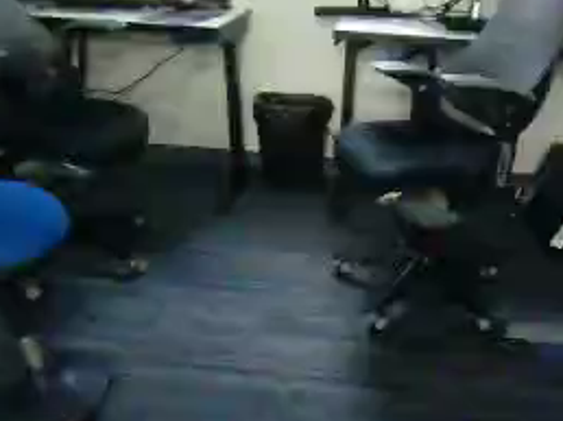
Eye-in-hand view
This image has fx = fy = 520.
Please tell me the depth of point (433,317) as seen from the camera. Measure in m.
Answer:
~1.771 m.
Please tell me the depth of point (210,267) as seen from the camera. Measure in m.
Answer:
~2.081 m.
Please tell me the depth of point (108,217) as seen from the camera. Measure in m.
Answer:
~2.293 m.
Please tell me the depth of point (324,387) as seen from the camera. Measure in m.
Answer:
~1.448 m.
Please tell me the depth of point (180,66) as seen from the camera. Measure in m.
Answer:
~2.937 m.
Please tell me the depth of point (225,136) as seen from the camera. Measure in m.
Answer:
~3.043 m.
